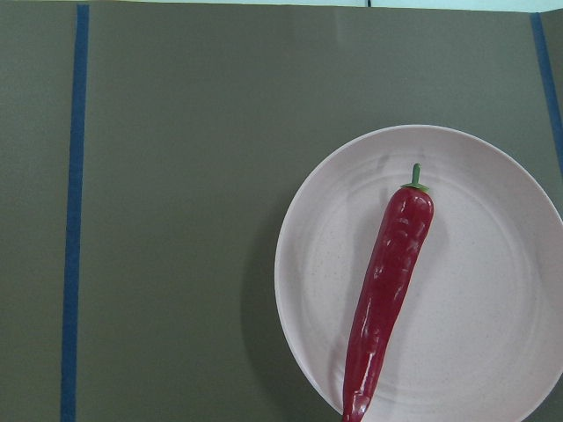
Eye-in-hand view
please estimate depth for the spot at <349, 149> about 30.6 cm
please estimate depth for the spot at <157, 291> about 29.7 cm
please estimate depth for the spot at <265, 387> about 29.3 cm
please estimate depth for the spot at <71, 161> about 30.8 cm
please estimate depth for the spot at <227, 390> about 29.0 cm
please estimate depth for the spot at <102, 173> about 30.9 cm
The spot at <71, 161> and the spot at <265, 387>: distance? about 22.1 cm
